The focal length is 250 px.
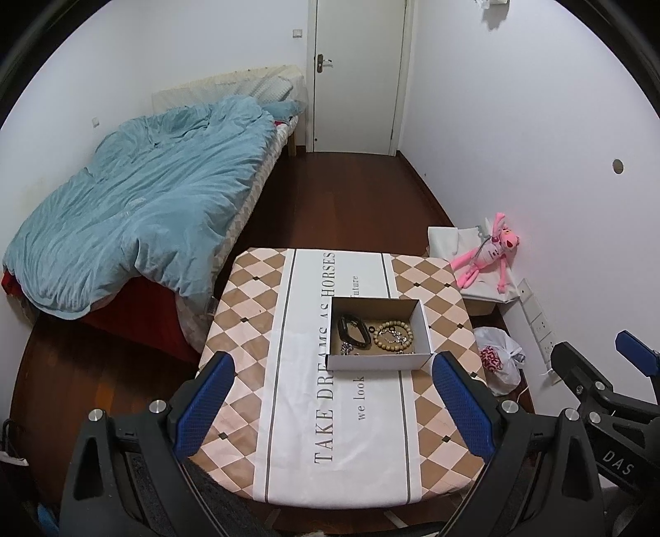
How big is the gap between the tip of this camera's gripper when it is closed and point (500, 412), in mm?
89

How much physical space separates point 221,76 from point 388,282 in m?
2.391

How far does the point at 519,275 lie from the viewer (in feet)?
2.786

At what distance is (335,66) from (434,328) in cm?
235.3

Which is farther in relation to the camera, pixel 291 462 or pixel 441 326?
pixel 441 326

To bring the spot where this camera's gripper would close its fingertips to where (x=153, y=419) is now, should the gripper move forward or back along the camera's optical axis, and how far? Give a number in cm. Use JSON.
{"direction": "back", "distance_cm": 7.2}

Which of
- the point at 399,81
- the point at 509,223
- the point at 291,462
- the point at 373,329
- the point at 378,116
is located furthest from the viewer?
the point at 378,116

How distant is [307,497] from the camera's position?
0.286m

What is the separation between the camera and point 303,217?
1.549 metres

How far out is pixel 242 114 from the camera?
1.272 meters

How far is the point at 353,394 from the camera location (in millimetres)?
415

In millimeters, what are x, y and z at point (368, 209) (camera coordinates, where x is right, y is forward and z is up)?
(250, 1647, 480)

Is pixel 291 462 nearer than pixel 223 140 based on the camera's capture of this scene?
Yes

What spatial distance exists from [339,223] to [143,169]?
1163mm

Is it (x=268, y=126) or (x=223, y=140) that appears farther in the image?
(x=268, y=126)

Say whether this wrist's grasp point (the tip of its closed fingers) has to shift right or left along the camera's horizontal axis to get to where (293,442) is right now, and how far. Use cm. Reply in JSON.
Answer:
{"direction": "left", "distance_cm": 6.2}

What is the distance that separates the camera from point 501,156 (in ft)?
2.860

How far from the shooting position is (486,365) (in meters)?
0.748

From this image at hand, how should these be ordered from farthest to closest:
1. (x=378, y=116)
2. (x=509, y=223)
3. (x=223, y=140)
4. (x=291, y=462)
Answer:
(x=378, y=116) > (x=223, y=140) > (x=509, y=223) > (x=291, y=462)

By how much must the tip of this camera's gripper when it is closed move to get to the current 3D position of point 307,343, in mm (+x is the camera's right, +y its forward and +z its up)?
(-47, 350, -87)

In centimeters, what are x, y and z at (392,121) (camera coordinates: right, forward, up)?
(60.6, 210.4, 158.5)

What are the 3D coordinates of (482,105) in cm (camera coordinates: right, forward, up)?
(78.3, 90.8, 91.7)

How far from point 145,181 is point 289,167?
59.56 inches

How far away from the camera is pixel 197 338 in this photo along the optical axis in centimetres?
59.5

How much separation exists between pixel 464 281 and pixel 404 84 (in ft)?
6.772

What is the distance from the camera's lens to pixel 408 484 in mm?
300

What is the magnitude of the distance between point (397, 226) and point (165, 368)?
1484 mm
